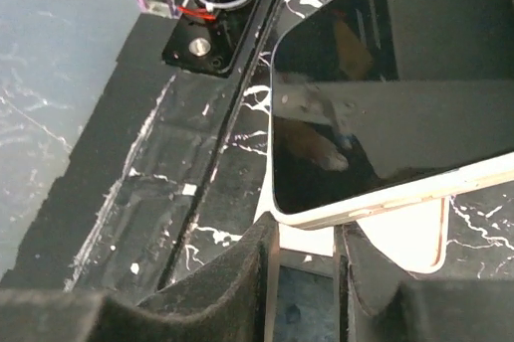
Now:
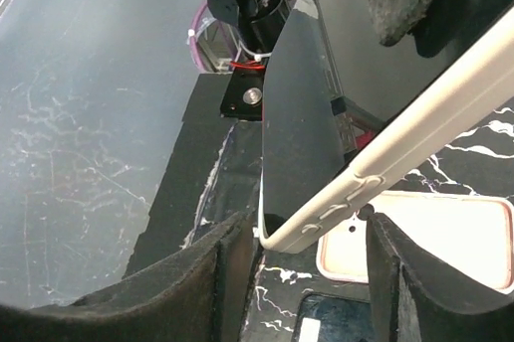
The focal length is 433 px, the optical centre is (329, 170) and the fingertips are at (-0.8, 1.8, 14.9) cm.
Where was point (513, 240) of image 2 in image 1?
[443, 223]
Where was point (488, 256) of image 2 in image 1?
[421, 237]
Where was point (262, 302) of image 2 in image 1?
[192, 262]
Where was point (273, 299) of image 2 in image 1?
[203, 260]
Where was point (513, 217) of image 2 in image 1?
[445, 202]
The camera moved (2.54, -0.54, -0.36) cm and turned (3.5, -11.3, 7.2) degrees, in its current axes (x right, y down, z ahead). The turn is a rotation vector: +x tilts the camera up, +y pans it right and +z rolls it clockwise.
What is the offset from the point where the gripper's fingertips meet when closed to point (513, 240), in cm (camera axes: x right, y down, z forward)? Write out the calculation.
In image 1: (443, 223)
Lens distortion: small
Without the rotation = (443, 223) rotated by (-3.5, 11.3, -7.2) degrees = (550, 234)
Disparity in x = 550 - 513 = 37 px
Pixels from centre = 550 - 329 = 221 px
Depth = (focal length * move right - pixels from centre * move ahead) / disparity = (433 * 2.54 - 221 * (-0.36)) / 37 = (1099.82 - (-79.56)) / 37 = 1179.38 / 37 = 31.9 cm
Right of the camera = (x - centre x) * depth / focal length = (513 - 329) * 31.9 / 433 = 13.6 cm
Down from the camera = (y - centre y) * depth / focal length = (240 - 170) * 31.9 / 433 = 5.2 cm
From the fingertips = (right, down, depth) - fingertips = (13.6, 5.2, 31.9) - (-0.8, 1.8, 14.9) = (14.4, 3.4, 17.0) cm
Between the fingers? no
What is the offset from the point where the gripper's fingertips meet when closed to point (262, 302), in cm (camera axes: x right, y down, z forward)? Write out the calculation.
In image 1: (192, 262)
Lens distortion: small
Without the rotation = (192, 262) rotated by (-3.5, 11.3, -7.2) degrees = (294, 297)
Disparity in x = 294 - 262 = 32 px
Pixels from centre = 294 - 329 = -35 px
Depth = (focal length * move right - pixels from centre * move ahead) / disparity = (433 * 2.54 - (-35) * (-0.36)) / 32 = (1099.82 - 12.6) / 32 = 1087.22 / 32 = 34.0 cm
Right of the camera = (x - centre x) * depth / focal length = (262 - 329) * 34.0 / 433 = -5.3 cm
Down from the camera = (y - centre y) * depth / focal length = (302 - 170) * 34.0 / 433 = 10.4 cm
From the fingertips = (right, down, depth) - fingertips = (-5.3, 10.4, 34.0) - (-0.8, 1.8, 14.9) = (-4.5, 8.6, 19.1) cm
Between the fingers? no
